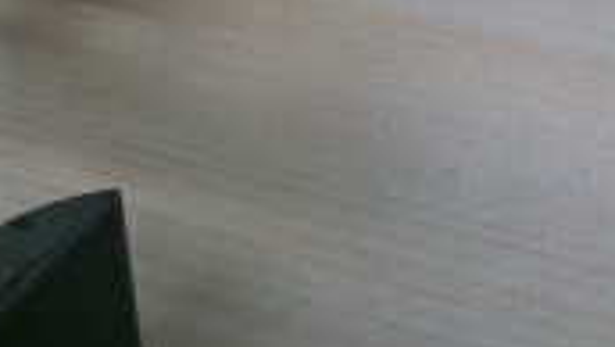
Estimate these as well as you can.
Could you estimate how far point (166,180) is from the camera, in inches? I'd say 4.5in.
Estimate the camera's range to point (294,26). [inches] Around 4.9in.
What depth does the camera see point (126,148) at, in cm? Estimated at 11.8cm.
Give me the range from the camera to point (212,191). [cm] It's roughly 11.3cm from the lens.
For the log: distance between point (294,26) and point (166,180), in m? Estimated: 0.031m.
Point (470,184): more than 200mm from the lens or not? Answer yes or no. no
